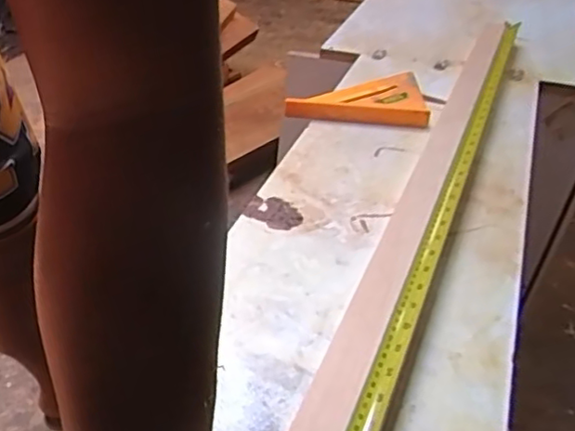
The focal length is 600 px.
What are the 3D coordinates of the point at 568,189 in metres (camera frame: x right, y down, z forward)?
(0.423, -0.038, 1.062)

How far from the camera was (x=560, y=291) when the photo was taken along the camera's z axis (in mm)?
1392

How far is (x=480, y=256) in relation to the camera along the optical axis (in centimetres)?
62.1

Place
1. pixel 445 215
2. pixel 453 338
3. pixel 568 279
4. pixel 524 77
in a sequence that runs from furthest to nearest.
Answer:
pixel 568 279 → pixel 524 77 → pixel 445 215 → pixel 453 338

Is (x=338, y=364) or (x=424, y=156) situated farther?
(x=424, y=156)

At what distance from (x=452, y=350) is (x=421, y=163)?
0.882 feet

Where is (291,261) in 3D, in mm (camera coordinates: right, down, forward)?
(0, 44, 583)

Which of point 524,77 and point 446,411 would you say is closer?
point 446,411

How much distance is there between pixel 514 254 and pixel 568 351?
0.741 metres

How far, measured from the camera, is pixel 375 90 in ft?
3.013

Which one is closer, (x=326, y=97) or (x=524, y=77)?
(x=326, y=97)

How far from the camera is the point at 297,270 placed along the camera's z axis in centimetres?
57.1

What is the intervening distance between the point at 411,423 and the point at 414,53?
2.455 ft

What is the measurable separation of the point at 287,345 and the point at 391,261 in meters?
0.121

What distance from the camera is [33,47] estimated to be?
243 mm

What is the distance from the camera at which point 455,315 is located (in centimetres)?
54.3

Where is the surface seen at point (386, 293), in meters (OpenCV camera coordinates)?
(0.075, 0.062, 0.509)

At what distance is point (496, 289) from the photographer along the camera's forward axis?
0.581m

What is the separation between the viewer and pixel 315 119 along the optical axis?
0.825 m

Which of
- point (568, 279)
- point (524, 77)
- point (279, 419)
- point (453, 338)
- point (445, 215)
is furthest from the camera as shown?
point (568, 279)

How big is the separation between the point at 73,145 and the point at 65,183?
19 millimetres

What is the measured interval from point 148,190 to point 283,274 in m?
0.324

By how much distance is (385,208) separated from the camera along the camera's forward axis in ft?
2.161
